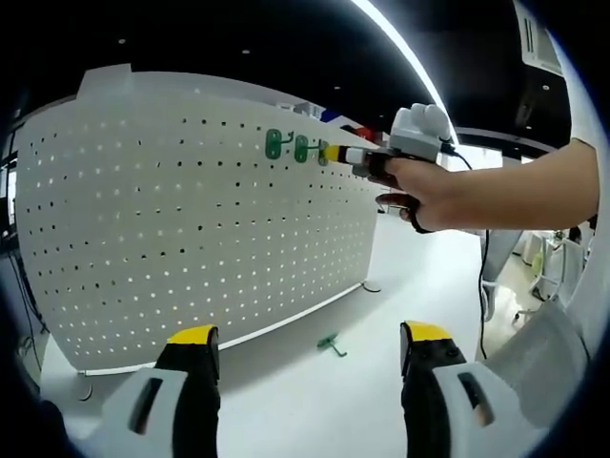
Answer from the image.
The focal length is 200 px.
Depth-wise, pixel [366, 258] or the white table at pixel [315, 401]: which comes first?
the white table at pixel [315, 401]

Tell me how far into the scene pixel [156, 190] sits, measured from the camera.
about 17.6 centimetres

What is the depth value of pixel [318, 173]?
about 33.4 centimetres

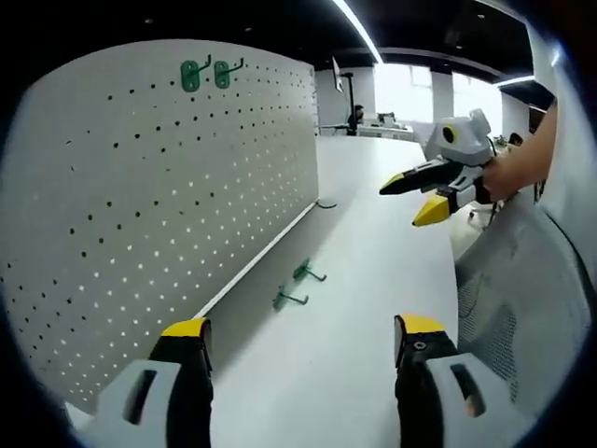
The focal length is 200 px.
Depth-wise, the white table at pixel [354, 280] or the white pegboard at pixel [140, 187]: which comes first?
the white pegboard

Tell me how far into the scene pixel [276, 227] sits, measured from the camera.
about 39.5 centimetres

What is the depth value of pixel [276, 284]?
about 30.5 centimetres

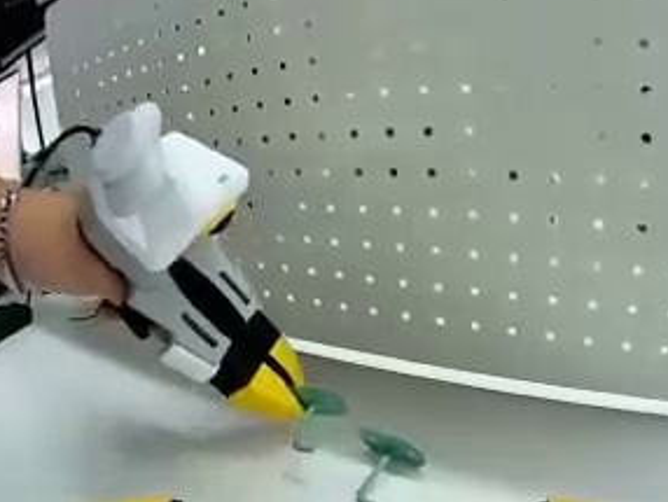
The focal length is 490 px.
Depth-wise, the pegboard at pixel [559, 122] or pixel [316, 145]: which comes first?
the pegboard at pixel [559, 122]

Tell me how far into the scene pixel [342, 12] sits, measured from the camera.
about 29.1 centimetres

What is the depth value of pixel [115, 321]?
about 52.2 centimetres

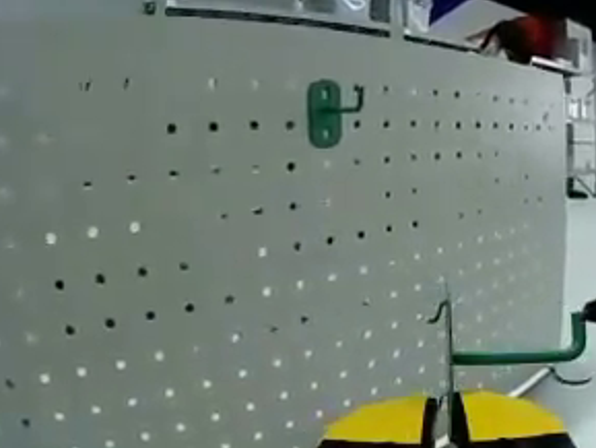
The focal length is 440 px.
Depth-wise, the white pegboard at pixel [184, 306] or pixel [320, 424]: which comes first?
the white pegboard at pixel [184, 306]

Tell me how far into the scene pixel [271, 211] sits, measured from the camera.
about 27.6 centimetres

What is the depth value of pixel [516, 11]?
about 389.3 centimetres

